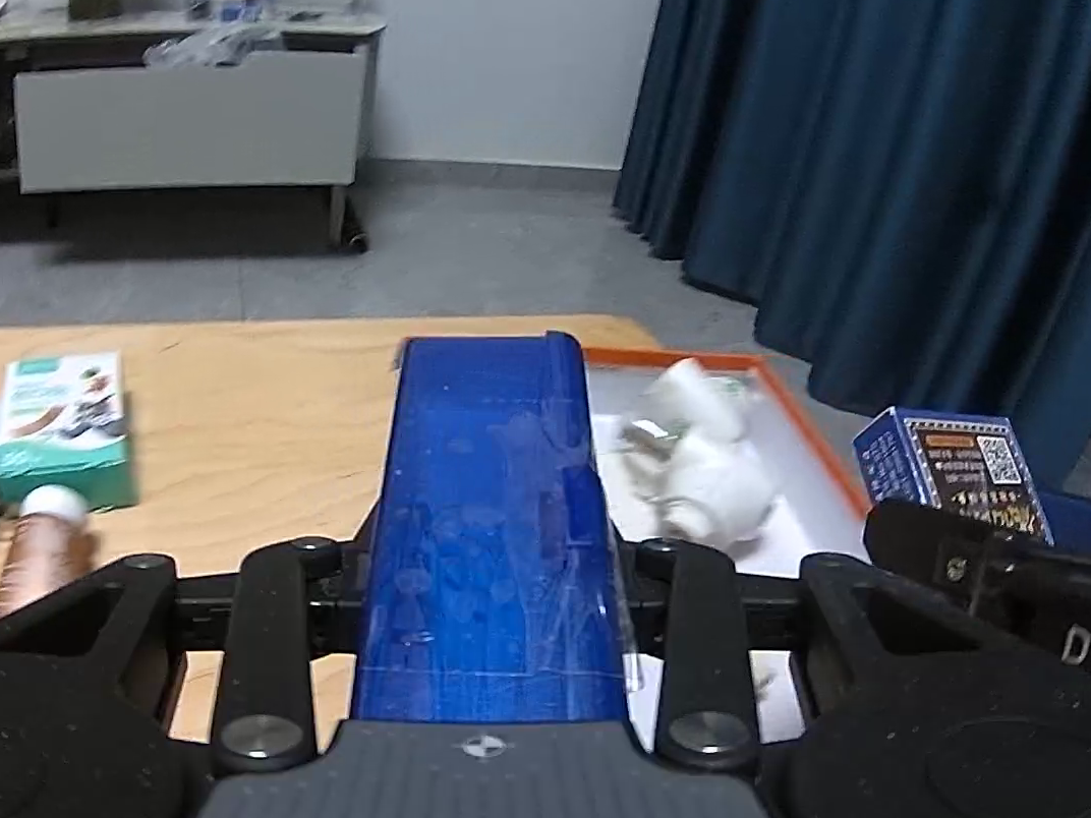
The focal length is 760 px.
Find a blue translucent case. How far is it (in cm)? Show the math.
Location: (493, 537)
Opposite edges: (371, 528), (609, 528)
Size in pixels = 609 - 371 = 238 px
True size ≈ 3.1 cm
Depth = focal length * true size / size in pixels = 760 * 3.1 / 238 = 9.9 cm
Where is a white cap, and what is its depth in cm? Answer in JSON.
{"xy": [56, 505], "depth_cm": 28.9}
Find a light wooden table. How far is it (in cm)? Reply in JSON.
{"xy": [248, 415], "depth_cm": 41.9}
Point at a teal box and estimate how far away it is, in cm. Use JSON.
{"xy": [65, 430], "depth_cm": 33.2}
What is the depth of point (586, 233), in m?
1.778
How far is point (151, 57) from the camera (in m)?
1.124
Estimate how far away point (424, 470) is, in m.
0.106
